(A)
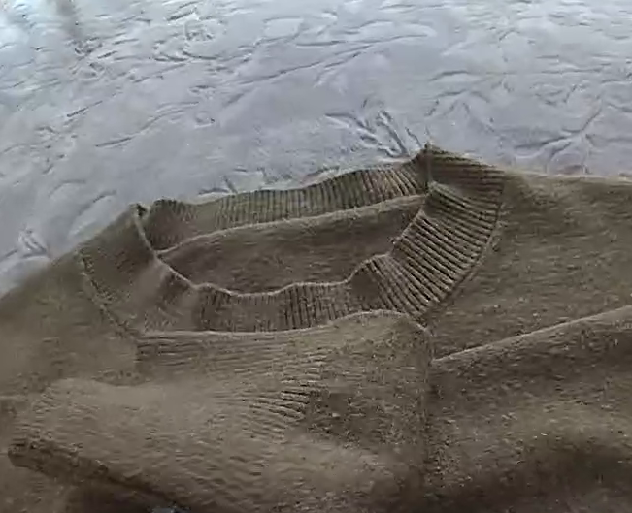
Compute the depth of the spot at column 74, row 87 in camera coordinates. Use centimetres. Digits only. 41.2
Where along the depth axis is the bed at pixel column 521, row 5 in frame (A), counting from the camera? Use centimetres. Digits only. 38.2
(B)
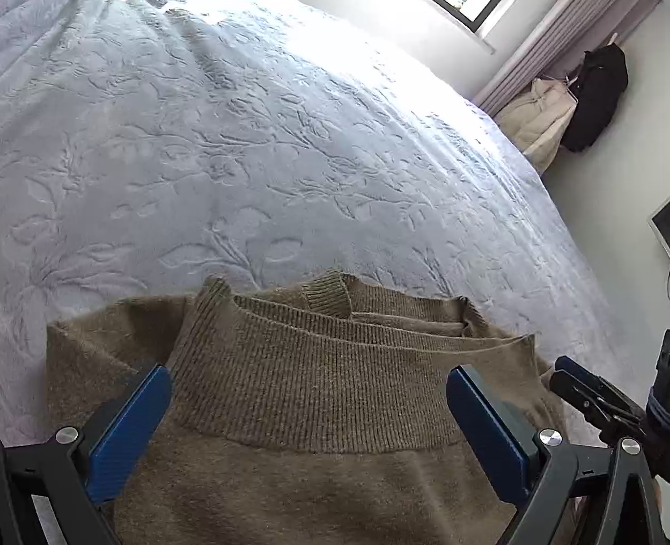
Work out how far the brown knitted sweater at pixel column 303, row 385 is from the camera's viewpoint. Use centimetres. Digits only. 16.9
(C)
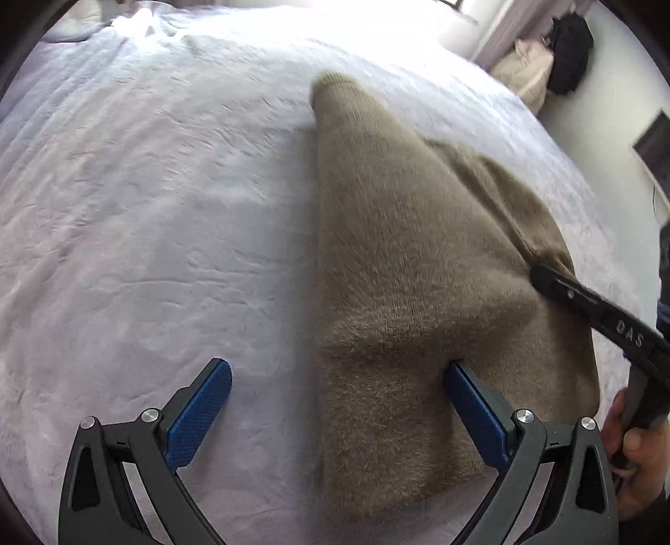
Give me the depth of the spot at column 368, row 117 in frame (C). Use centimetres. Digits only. 14.2
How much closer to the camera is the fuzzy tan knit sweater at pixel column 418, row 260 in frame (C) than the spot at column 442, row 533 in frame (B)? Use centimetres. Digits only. 4.4
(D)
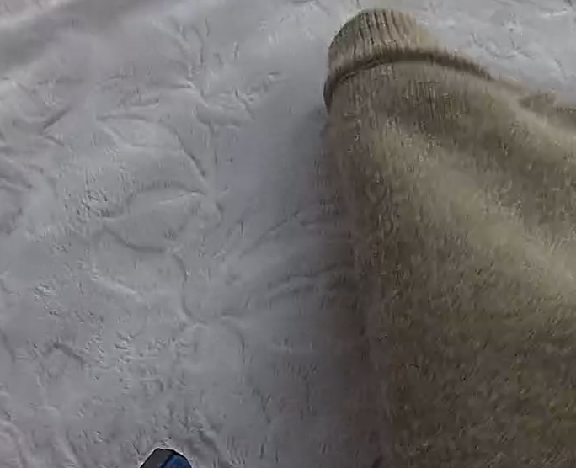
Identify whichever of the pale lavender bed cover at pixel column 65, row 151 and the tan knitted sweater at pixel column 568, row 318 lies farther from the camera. pale lavender bed cover
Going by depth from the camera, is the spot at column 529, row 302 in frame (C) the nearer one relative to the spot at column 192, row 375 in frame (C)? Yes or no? No
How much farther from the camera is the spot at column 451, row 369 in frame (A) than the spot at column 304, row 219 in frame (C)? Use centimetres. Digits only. 4.5
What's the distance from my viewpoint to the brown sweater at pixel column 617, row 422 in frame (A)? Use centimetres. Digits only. 16.6
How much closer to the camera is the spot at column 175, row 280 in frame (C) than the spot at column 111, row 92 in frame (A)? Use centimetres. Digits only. 27.3
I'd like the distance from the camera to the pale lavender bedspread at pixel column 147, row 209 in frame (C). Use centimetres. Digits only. 12.3
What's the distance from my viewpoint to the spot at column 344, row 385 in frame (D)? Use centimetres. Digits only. 13.2
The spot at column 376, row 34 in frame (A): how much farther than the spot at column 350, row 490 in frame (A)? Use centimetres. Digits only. 23.2
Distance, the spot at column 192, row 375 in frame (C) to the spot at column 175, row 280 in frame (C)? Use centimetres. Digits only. 4.8
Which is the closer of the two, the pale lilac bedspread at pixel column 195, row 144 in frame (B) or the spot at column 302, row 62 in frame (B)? pale lilac bedspread at pixel column 195, row 144 in frame (B)
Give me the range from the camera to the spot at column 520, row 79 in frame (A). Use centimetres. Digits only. 30.9
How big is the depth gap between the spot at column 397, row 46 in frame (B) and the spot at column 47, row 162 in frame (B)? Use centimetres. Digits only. 120.9
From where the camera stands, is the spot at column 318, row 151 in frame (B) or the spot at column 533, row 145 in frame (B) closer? spot at column 318, row 151 in frame (B)
